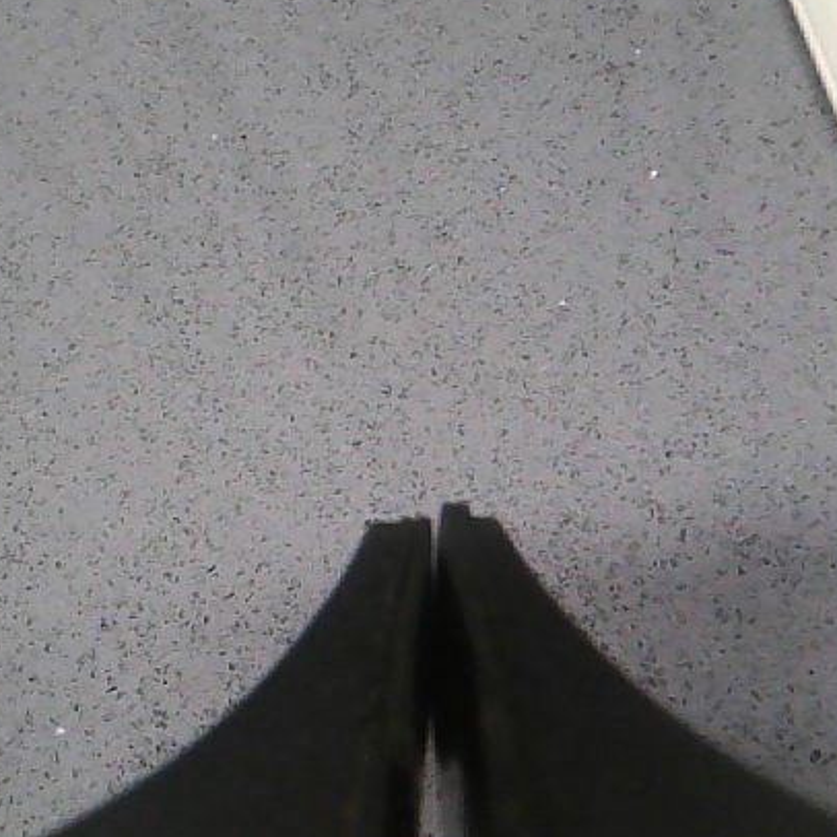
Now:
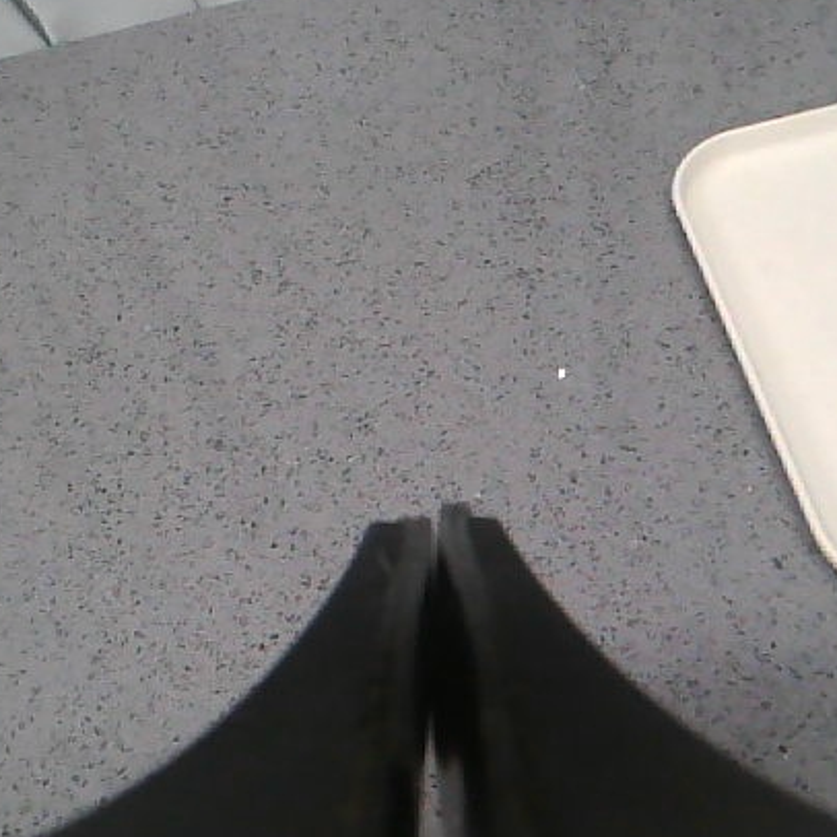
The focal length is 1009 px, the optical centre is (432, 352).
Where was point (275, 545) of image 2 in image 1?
[354, 354]
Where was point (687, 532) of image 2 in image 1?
[787, 338]
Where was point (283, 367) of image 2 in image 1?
[356, 175]
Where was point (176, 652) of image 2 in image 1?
[259, 458]
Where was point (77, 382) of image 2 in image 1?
[147, 194]
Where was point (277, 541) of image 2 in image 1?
[356, 350]
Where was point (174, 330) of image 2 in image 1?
[242, 139]
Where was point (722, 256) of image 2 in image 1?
[836, 41]
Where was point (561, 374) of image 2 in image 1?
[653, 175]
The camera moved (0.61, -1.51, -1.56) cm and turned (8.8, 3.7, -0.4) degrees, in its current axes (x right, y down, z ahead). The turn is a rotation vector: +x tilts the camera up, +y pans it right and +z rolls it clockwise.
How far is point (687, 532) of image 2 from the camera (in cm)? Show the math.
In image 1: (787, 338)
Lens distortion: small
With the camera's turn undone = (787, 338) rotated by (-8.8, -3.7, 0.4) degrees = (718, 495)
Shift in y = 495 - 532 = -37 px
Pixels from centre = 495 - 352 = 143 px
Depth = (focal length * move down - pixels from centre * move ahead) / shift = (1009 * (-1.51) - 143 * (-1.56)) / (-37) = (-1523.59 - (-223.08)) / (-37) = -1300.51 / (-37) = 35.1 cm
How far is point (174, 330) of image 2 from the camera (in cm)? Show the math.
In image 1: (242, 139)
Lens distortion: small
With the camera's turn undone = (242, 139) rotated by (-8.8, -3.7, 0.4) degrees = (179, 294)
Shift in y = 294 - 330 = -36 px
Pixels from centre = 294 - 352 = -58 px
Depth = (focal length * move down - pixels from centre * move ahead) / shift = (1009 * (-1.51) - (-58) * (-1.56)) / (-36) = (-1523.59 - 90.48) / (-36) = -1614.07 / (-36) = 44.8 cm
